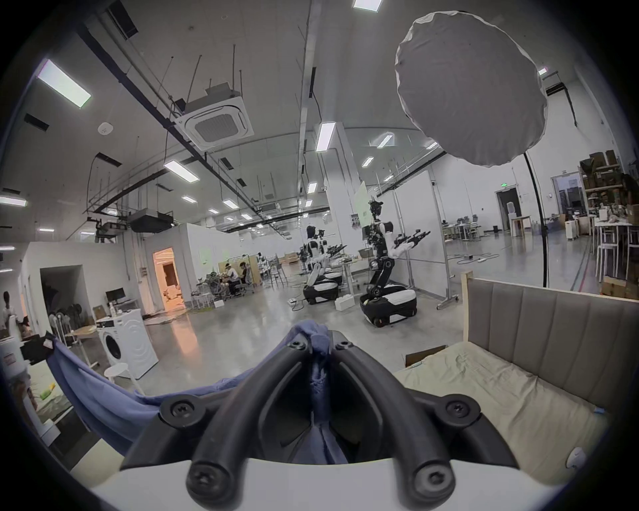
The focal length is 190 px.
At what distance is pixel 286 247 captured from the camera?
767.1cm

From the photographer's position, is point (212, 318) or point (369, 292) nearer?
point (369, 292)

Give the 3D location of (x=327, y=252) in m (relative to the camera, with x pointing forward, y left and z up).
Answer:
(3.852, -0.174, 0.085)

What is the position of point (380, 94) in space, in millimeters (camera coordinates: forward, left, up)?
(4175, -1868, 4923)

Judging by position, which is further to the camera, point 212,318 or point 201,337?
point 212,318

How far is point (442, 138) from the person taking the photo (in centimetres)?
77.3

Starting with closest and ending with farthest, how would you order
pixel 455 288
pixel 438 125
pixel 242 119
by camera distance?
pixel 438 125 → pixel 242 119 → pixel 455 288

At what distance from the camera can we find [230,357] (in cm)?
210.3

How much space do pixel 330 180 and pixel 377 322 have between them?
5076 mm

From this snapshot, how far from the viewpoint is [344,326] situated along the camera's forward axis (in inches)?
97.83

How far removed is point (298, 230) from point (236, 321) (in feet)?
15.827

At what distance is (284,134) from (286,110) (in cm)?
128.4

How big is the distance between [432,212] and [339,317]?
2.038 meters

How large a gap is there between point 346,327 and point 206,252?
21.934ft

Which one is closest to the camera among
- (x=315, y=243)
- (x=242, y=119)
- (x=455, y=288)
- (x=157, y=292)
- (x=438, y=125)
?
(x=438, y=125)

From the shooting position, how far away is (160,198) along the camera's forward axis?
5901mm

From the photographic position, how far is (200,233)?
21.898ft

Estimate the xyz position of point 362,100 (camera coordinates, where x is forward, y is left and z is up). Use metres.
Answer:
(4.515, -1.347, 4.857)

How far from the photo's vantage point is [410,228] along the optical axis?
2.800m

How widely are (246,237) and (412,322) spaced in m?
7.209

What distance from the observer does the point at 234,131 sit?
8.204 feet

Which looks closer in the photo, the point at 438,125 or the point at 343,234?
the point at 438,125

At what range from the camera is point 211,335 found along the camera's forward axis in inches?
116.28
